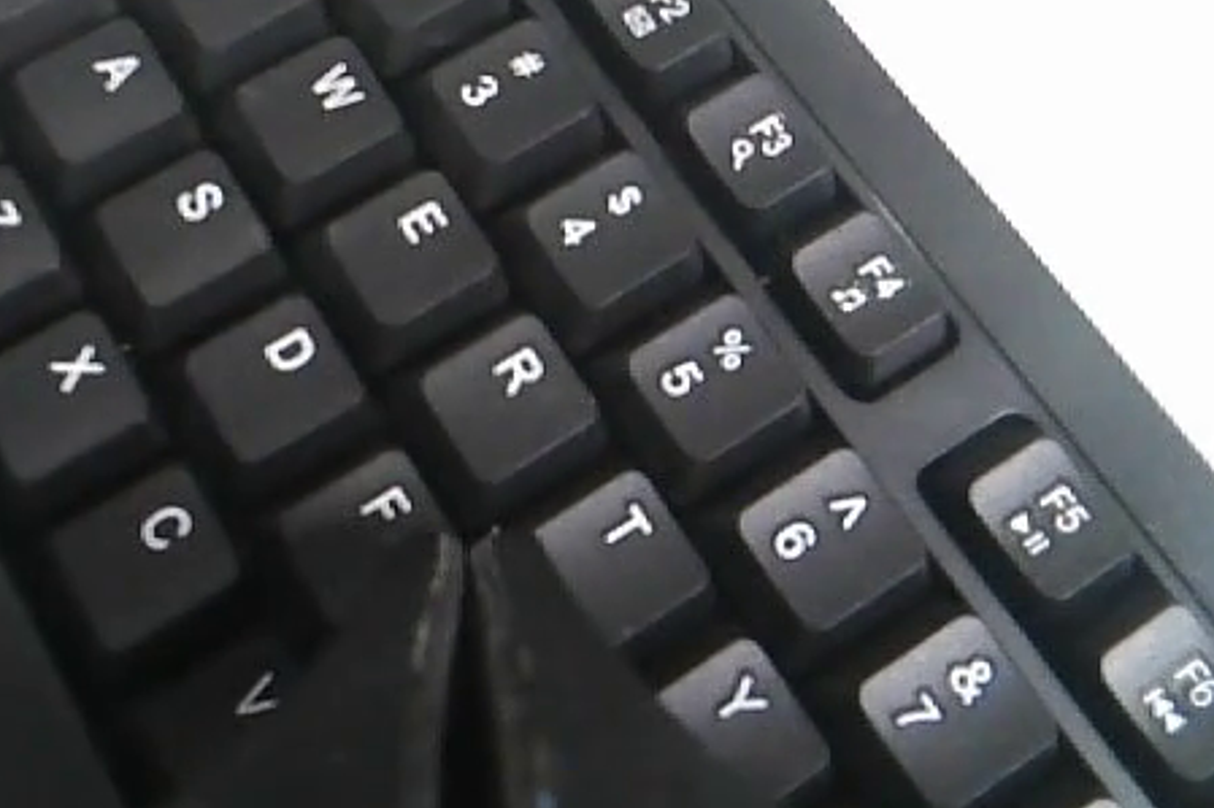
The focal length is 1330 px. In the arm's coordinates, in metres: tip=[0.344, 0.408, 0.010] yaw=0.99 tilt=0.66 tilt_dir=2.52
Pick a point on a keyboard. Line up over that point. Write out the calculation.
Keyboard: pixel (198, 158)
Where the gripper would land: (462, 703)
Gap right in the image ≈ -0.028 m
Gap up in the image ≈ 0.055 m
Image right, in the arm's axes = (cos(yaw), sin(yaw)) = (cos(0.99), sin(0.99)) = (0.549, 0.836)
Image up, in the arm's axes = (-sin(yaw), cos(yaw)) = (-0.836, 0.549)
Move = gap right × image right + gap up × image up = -0.028 × (0.549, 0.836) + 0.055 × (-0.836, 0.549) = (-0.061, 0.007) m
Goal = tip + move = (0.344, 0.408) + (-0.061, 0.007) = (0.283, 0.415) m
Length of the move = √((-0.061)² + 0.007²) = 0.061 m
Lined up to begin with (within 0.02 m)? 0.061 ≥ 0.02, so no
